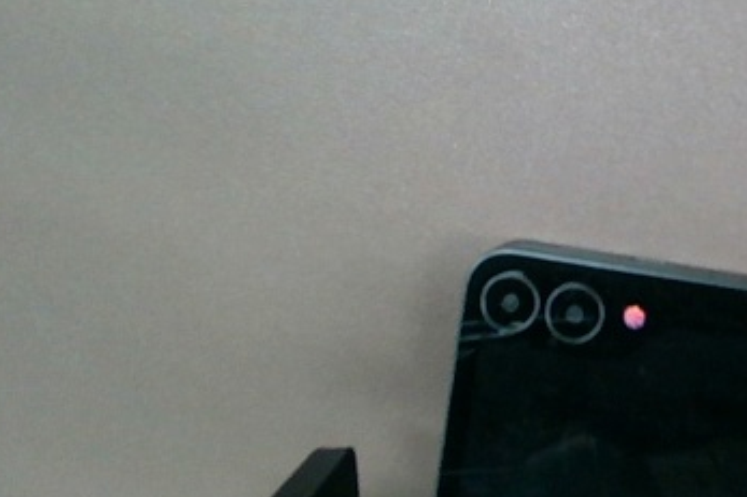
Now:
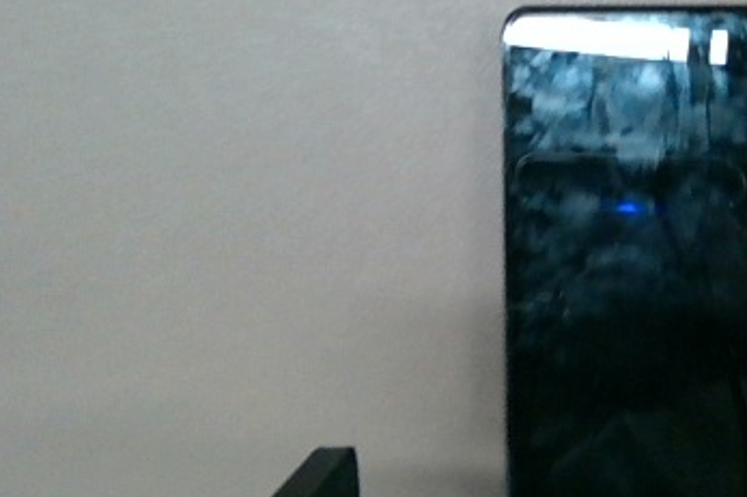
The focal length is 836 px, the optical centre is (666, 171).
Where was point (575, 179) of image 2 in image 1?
moved
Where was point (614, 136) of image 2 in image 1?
moved
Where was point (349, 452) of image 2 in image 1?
on the gripper
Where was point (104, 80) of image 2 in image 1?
out of view
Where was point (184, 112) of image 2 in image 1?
[21, 41]
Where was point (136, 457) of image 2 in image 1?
out of view
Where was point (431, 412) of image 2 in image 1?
[225, 475]
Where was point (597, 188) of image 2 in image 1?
moved
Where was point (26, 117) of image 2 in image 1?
out of view
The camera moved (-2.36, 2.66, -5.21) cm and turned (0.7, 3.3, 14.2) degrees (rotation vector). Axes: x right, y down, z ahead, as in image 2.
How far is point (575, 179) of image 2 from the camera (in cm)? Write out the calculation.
In image 1: it moved, so can't triangulate
Depth by eye: about 21.5 cm
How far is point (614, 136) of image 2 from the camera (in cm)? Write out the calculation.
In image 1: it moved, so can't triangulate
Depth by eye: about 21.5 cm
